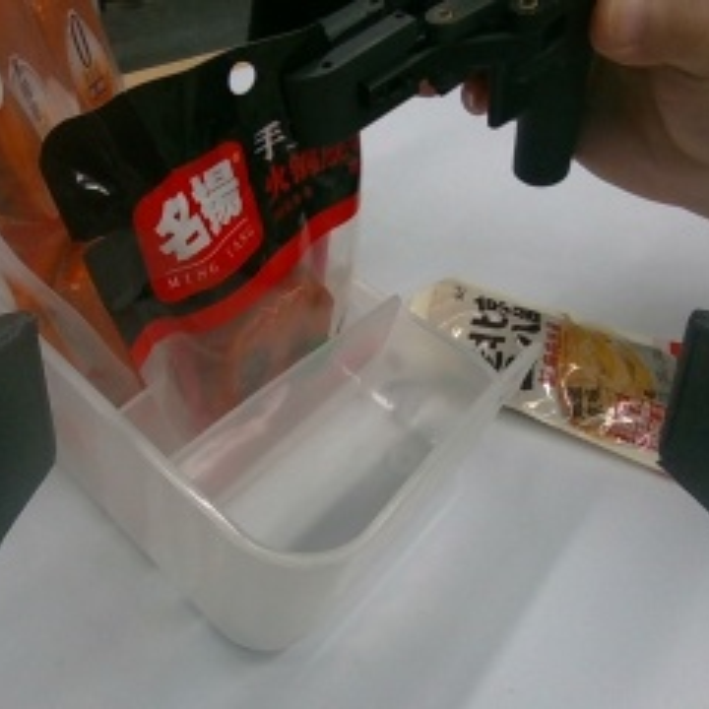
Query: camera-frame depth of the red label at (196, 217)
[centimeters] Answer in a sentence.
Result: The distance between the lens and the red label at (196, 217) is 17.3 cm.
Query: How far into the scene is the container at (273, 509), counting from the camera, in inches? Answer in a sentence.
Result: In this image, the depth of the container at (273, 509) is roughly 10.2 in.
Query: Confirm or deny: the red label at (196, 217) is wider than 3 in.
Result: No.
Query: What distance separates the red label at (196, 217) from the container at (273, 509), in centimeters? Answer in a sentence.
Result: The container at (273, 509) lies at a distance from the red label at (196, 217) of about 13.2 cm.
